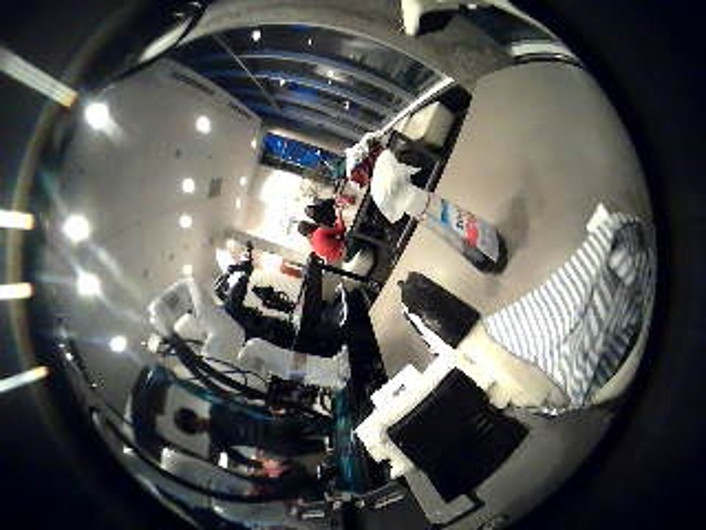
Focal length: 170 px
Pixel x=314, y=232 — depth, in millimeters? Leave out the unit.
2081

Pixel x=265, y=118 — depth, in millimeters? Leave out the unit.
4404

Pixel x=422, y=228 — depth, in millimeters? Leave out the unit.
444

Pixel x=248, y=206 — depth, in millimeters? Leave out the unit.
5681

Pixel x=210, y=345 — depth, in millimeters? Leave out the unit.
315

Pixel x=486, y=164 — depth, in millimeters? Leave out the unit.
259

